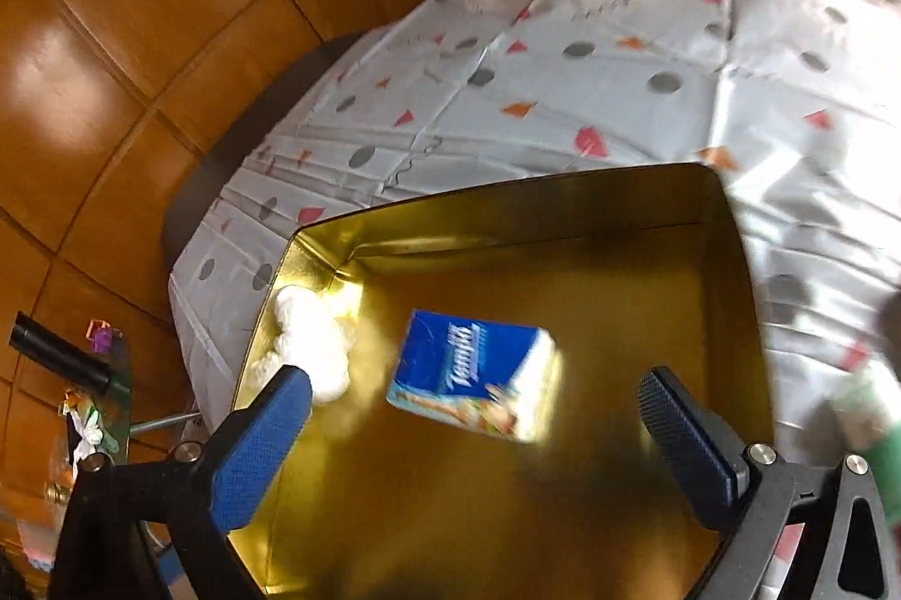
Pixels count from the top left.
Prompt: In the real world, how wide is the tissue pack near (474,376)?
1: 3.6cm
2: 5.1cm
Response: 2

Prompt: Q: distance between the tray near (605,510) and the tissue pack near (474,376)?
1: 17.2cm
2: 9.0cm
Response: 2

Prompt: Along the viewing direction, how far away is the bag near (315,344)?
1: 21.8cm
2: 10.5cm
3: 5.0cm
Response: 1

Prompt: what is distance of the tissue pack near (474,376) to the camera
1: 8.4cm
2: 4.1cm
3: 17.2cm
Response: 3

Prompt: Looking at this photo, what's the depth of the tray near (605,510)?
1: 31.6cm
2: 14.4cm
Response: 2

